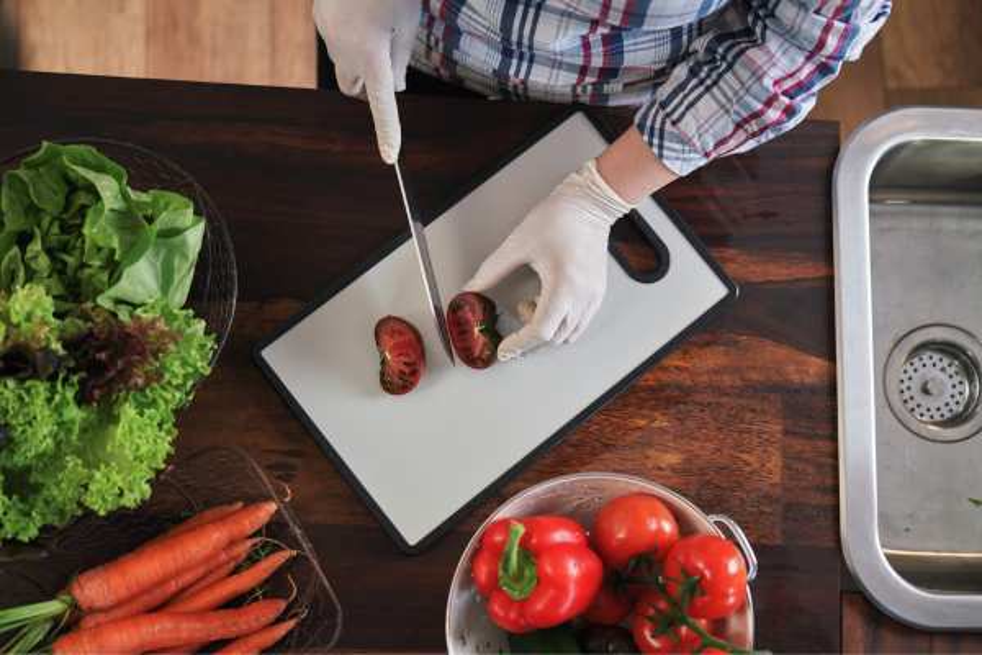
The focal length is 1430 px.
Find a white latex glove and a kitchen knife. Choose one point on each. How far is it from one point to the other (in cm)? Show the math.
White latex glove: at (558, 259), depth ~ 125.8 cm
Kitchen knife: at (426, 267), depth ~ 125.1 cm
Offset across the image ~ 11.6 cm
Depth offset = 125.8 - 125.1 = 0.7 cm
Total distance = sqrt(offset across the image**2 + depth offset**2) = sqrt(11.6**2 + 0.7**2) = 11.6 cm
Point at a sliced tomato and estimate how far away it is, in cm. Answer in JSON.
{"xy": [398, 356], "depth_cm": 123.3}
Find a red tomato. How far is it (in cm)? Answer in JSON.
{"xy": [709, 573], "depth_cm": 109.2}
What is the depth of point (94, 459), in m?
1.081
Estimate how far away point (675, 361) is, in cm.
126.9
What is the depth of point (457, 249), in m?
1.292
